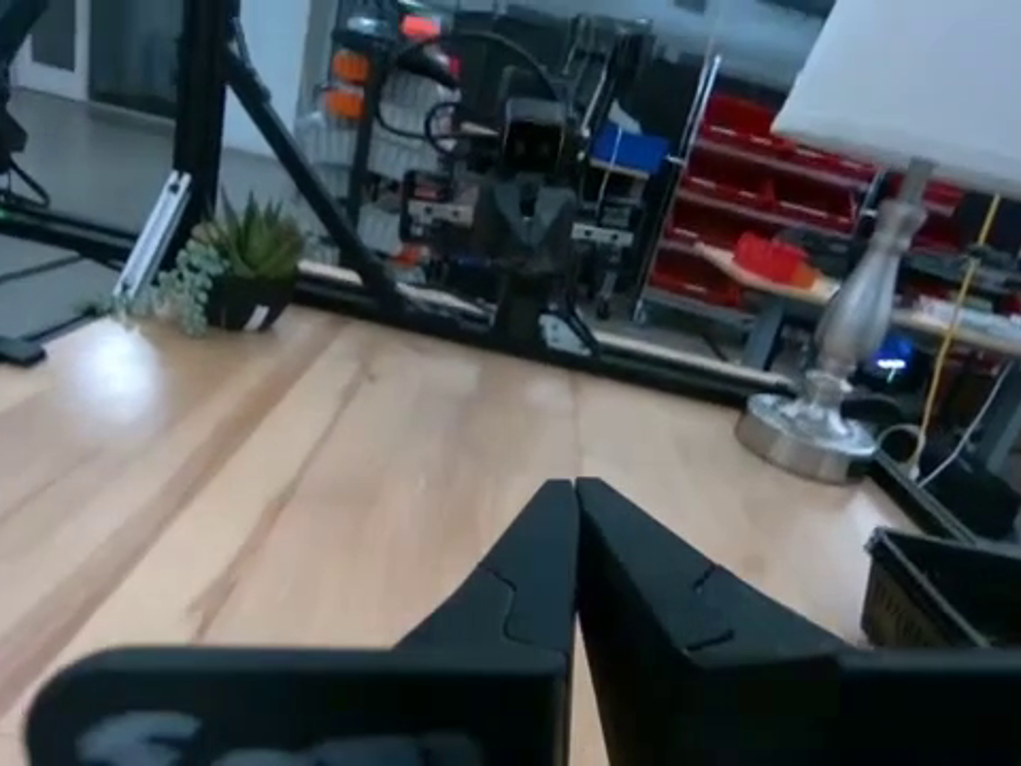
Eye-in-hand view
Q: Say the white-shaded lamp is blown rightward. Does it drift toward the middle or the edge of the image?
A: the edge
Q: Gust hitting the white-shaded lamp on its centre-facing side: would it move right or left in the photo?
A: right
Q: Which way should the camera turn, right or left, for the potted plant to still be visible after whatever is at the centre of the current view has left the frame?
A: left
Q: Which side of the photo, top or bottom, should a crop start from so that the white-shaded lamp disappears before the potted plant?
A: top
